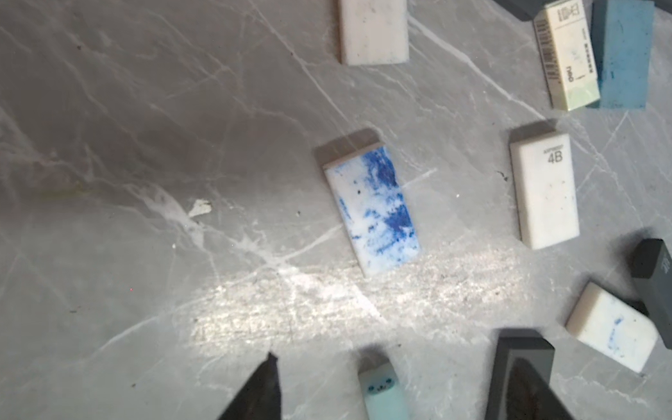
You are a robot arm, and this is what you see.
* **point (288,40) depth value:** 154 mm
* **point (602,406) depth (from camera):** 218 mm
* **closer to camera (point (374,63) vs point (508,283)):** point (374,63)
* **point (122,411)/point (138,34) farther from lens:** point (122,411)
* **point (664,213) distance from lens:** 195 mm
* **point-to-point distance point (138,34)–point (508,283):** 173 mm
* **distance between point (664,213) and point (122,411):** 247 mm
